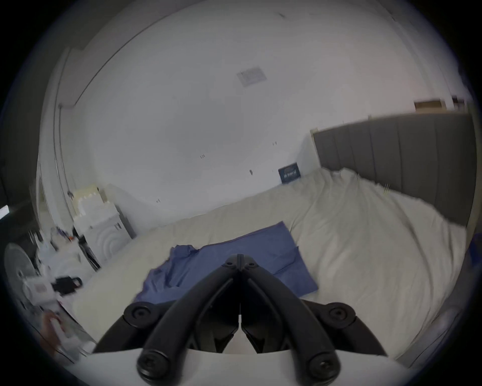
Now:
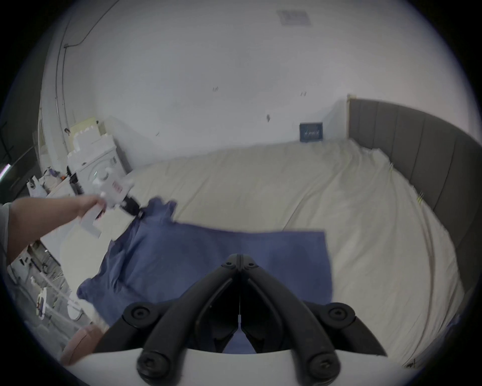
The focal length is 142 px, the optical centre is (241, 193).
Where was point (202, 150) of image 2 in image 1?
[201, 210]
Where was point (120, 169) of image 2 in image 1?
[125, 234]
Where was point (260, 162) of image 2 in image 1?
[252, 211]
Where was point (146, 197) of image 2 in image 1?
[162, 256]
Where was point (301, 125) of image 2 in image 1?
[280, 170]
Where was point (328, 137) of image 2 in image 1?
[304, 172]
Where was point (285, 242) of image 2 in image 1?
[283, 261]
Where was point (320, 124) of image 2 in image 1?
[295, 164]
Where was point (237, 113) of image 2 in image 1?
[225, 173]
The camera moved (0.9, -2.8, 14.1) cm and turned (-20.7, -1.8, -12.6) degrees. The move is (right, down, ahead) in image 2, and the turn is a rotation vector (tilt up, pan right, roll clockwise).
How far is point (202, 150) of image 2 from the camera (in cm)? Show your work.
In image 1: (201, 210)
Lens distortion: small
Without the rotation = (201, 210) rotated by (20.7, 1.8, 12.6) degrees = (207, 149)
Parallax in x = 207 - 202 = 5 px, too small to triangulate
Depth ≈ 112.5 cm
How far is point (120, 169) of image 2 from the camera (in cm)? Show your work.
In image 1: (125, 234)
Lens distortion: too large to triangulate
Depth ≈ 118.2 cm
